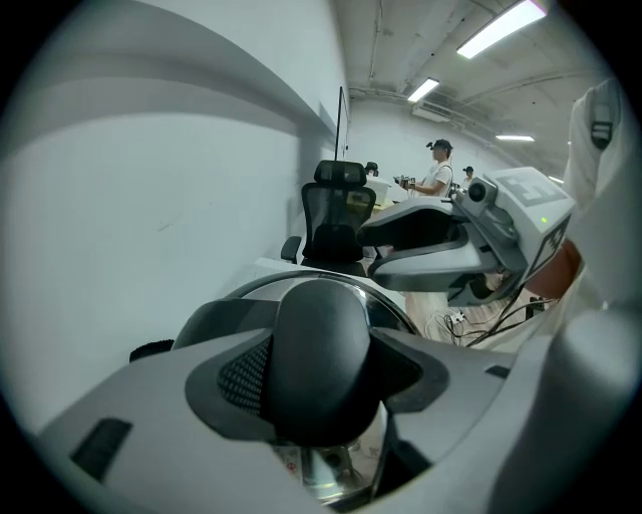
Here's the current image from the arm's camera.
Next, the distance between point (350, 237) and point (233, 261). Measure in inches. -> 31.7 inches
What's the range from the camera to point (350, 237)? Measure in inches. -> 43.6 inches
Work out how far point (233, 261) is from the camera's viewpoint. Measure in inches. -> 23.2 inches
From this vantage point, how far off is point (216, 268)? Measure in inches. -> 19.4 inches
